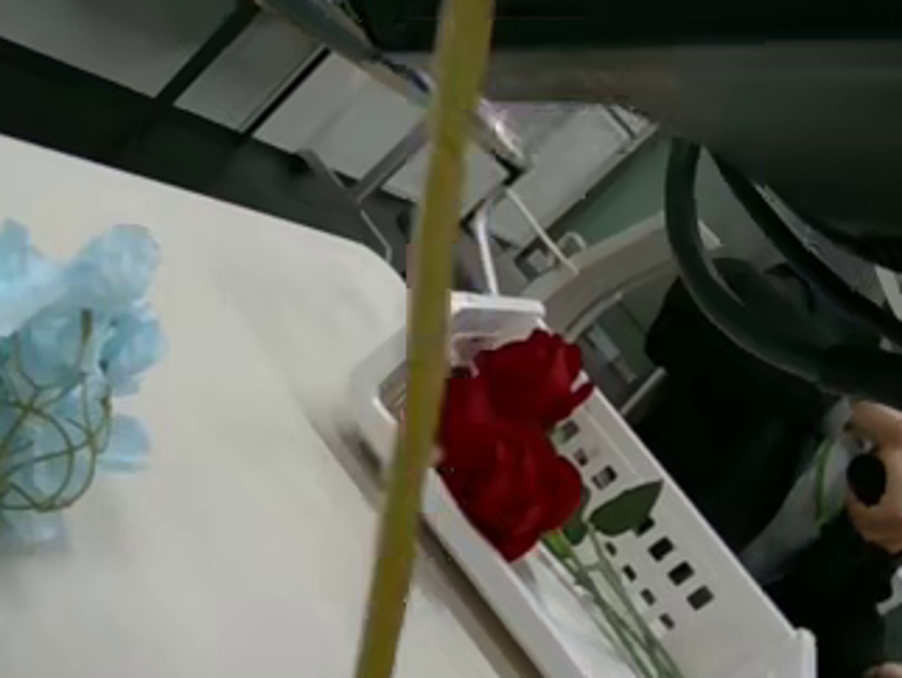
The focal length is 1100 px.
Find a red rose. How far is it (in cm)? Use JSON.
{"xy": [544, 382], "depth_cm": 81.5}
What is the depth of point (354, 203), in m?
4.118
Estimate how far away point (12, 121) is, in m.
2.530
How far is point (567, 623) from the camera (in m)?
0.811
